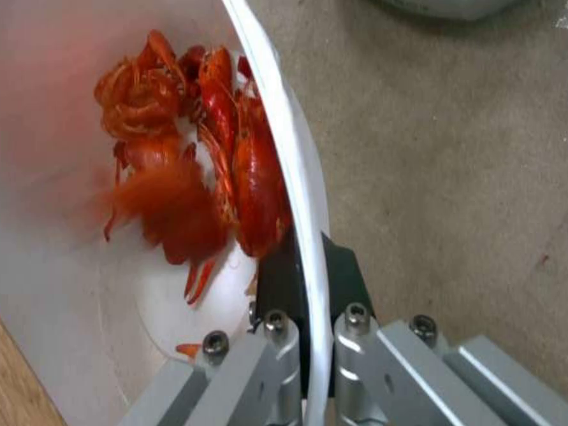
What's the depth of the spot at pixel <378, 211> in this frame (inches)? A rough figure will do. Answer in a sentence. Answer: From the lens, the spot at pixel <378, 211> is about 30 inches away.
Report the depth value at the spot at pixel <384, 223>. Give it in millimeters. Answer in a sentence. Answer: The estimated depth of the spot at pixel <384, 223> from the camera is 759 millimeters.
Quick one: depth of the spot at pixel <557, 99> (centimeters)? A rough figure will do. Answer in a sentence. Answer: From the viewpoint of this photo, the spot at pixel <557, 99> is 61 centimeters away.
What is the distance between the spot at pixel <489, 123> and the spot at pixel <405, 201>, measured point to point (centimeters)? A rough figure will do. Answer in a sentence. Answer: The Euclidean distance from the spot at pixel <489, 123> to the spot at pixel <405, 201> measures 20 centimeters.
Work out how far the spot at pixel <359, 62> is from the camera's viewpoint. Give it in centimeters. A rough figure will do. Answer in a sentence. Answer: The spot at pixel <359, 62> sits 77 centimeters from the camera.
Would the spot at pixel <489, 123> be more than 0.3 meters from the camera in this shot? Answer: yes
